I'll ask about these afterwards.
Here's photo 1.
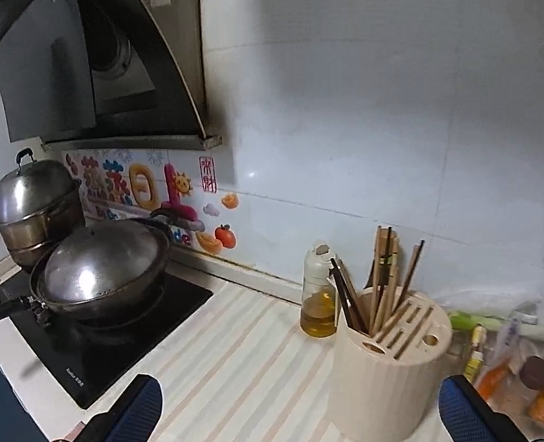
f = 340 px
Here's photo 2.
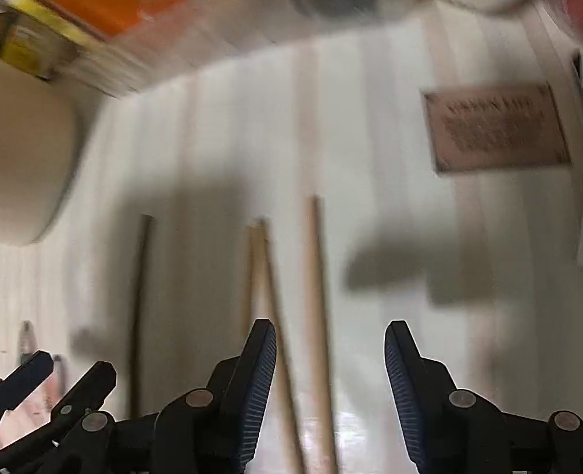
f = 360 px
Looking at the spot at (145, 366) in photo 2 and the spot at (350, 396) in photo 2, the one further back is the spot at (145, 366) in photo 2.
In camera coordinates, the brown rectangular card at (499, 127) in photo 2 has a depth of sixteen centimetres.
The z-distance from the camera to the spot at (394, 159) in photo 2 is eighteen centimetres.
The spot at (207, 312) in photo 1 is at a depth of seventy-one centimetres.
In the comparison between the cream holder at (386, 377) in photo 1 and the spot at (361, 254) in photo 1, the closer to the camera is the cream holder at (386, 377) in photo 1.
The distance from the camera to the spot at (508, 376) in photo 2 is fourteen centimetres.
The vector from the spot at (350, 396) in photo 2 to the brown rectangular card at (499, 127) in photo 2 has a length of sixteen centimetres.
